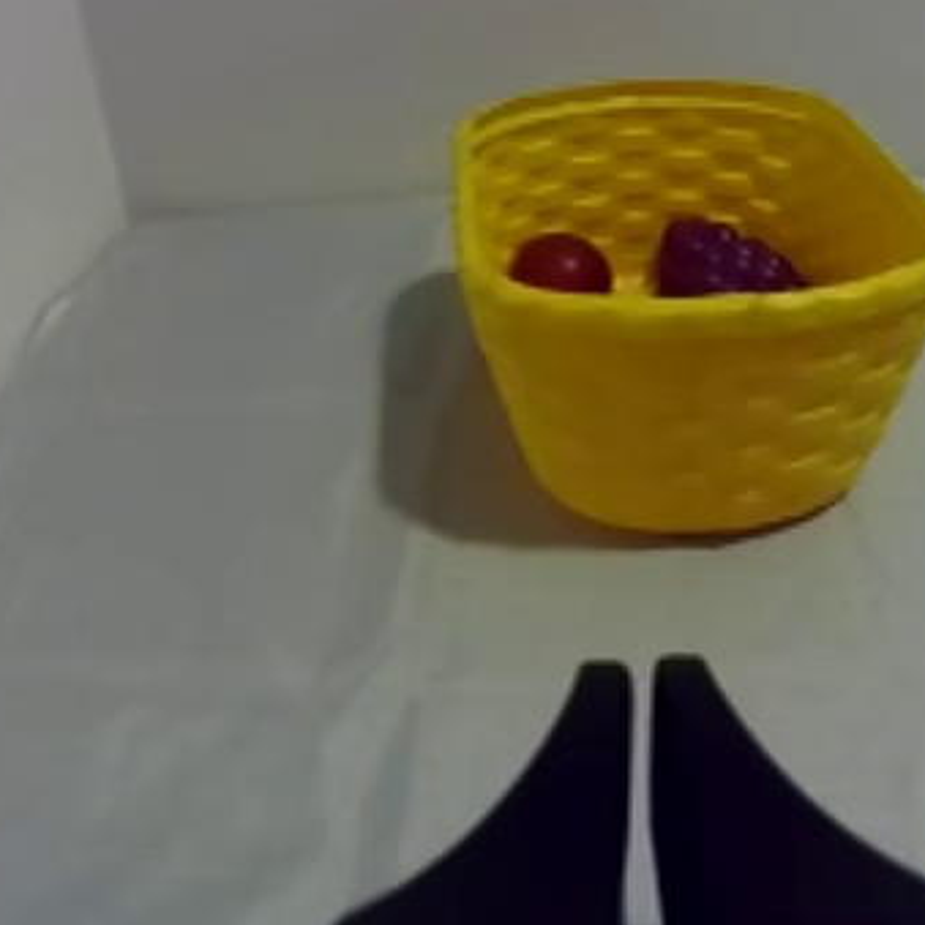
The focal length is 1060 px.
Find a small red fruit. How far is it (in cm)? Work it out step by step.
Pixel: (574, 263)
Edge pixels: (514, 261), (607, 261)
Size in pixels = 607 − 514 = 93 px
True size ≈ 4.5 cm
Distance from the camera = focal length × true size ÷ size in pixels = 1060 × 4.5 ÷ 93 = 51.3 cm
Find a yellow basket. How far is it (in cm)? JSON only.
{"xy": [702, 405], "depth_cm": 35.1}
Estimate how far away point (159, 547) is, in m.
0.420
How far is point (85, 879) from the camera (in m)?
0.288
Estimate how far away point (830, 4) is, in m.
0.626
